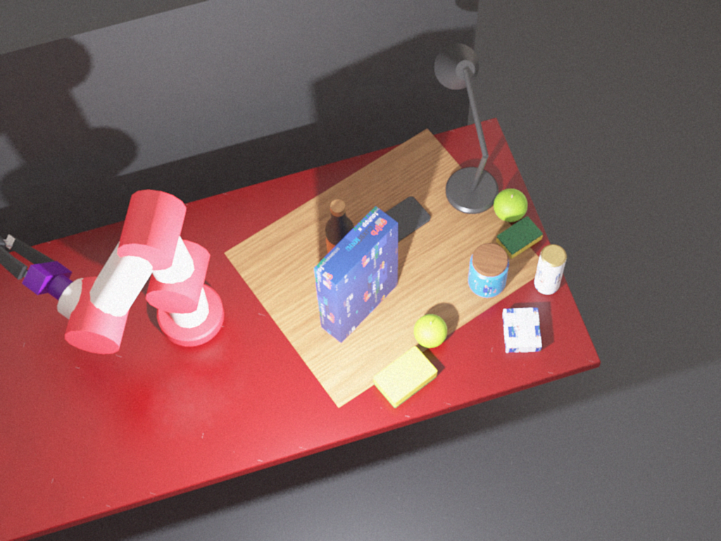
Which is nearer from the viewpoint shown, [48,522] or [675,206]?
[48,522]

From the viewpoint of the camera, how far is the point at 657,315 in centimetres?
341.2

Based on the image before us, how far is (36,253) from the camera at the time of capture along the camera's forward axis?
2.59 m

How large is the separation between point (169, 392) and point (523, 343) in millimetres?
738

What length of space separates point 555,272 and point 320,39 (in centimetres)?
72.0

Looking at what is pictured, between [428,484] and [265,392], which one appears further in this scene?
[428,484]

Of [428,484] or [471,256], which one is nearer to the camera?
[471,256]

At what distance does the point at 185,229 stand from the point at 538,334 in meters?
0.80

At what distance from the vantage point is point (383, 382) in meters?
2.65

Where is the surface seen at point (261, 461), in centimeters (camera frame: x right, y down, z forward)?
(-19.9, 38.4, 261.8)

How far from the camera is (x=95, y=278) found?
248.3 cm

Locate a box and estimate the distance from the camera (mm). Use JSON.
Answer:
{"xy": [357, 274], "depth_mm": 2540}

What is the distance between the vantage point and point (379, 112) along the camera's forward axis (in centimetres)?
315.1

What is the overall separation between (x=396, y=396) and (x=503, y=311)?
0.30 metres

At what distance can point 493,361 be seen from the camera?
2.70m

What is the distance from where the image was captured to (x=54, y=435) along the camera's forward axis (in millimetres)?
2654

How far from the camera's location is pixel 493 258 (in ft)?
8.83

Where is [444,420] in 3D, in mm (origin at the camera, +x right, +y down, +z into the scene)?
(213, 380, 3295)

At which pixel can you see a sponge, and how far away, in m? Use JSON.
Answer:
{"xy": [519, 237], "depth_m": 2.806}
